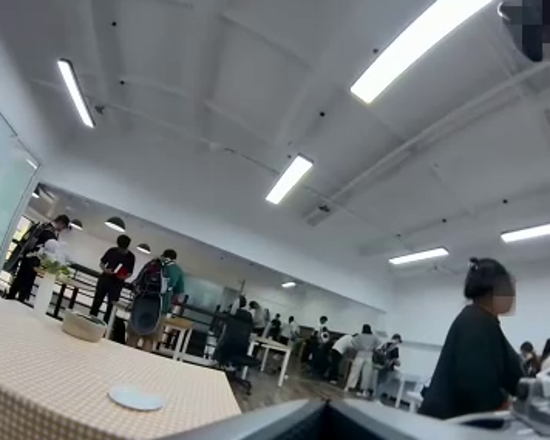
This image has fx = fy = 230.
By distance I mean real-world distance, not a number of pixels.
Q: Quick check: how far is the point at column 132, row 105 from the point at column 186, row 108?
A: About 107 centimetres
Q: Quick check: how far is the point at column 170, row 417 from the point at column 484, row 124?
A: About 332 centimetres
Q: Quick check: how far is the point at column 461, row 247 from the point at column 485, row 104?
A: About 283 centimetres
Q: Determine whether the point at column 246, row 99 or the point at column 484, row 124 is closer to the camera.
A: The point at column 484, row 124
Q: Estimate the distance from the camera to the point at column 170, row 417.
A: About 44 centimetres
Q: How far away from the viewer does the point at column 461, row 247 sit?
A: About 353 centimetres
